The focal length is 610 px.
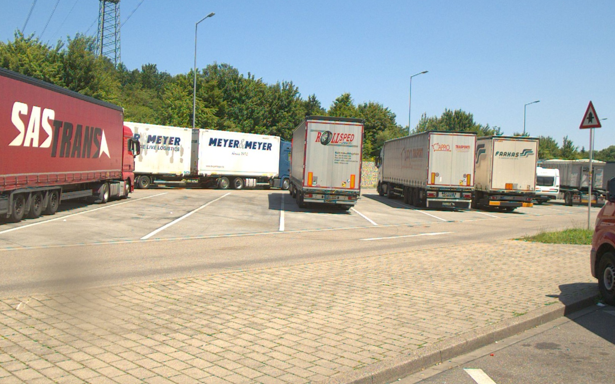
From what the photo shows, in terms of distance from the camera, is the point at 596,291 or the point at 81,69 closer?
the point at 596,291

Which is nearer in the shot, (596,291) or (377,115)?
(596,291)

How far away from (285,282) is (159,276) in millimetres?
2210

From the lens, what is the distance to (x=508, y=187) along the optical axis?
33449mm

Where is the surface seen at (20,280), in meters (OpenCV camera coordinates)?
(-4.11, 1.20, 8.72)

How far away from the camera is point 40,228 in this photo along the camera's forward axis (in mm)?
16511

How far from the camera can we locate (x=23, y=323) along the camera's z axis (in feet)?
18.8

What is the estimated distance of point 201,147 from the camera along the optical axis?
140ft

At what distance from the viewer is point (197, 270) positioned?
9941 millimetres

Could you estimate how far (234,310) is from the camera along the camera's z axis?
667 cm

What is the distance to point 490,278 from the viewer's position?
30.5 ft

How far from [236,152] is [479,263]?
35124 millimetres

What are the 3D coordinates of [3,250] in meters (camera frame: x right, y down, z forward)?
(-6.33, 1.16, 12.69)

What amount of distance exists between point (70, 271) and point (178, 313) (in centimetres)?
412

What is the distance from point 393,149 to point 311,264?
32.9m

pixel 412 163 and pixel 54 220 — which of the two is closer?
pixel 54 220

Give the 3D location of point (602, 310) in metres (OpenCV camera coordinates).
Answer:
(3.70, 1.41, 7.79)

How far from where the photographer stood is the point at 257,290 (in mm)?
7690

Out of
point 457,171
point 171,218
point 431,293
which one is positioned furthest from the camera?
point 457,171

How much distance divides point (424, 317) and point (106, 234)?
1150 centimetres

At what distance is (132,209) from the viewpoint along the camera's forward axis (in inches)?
936

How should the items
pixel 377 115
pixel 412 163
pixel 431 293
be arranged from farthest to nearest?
pixel 377 115 > pixel 412 163 > pixel 431 293

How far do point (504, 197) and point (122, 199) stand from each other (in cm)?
1996
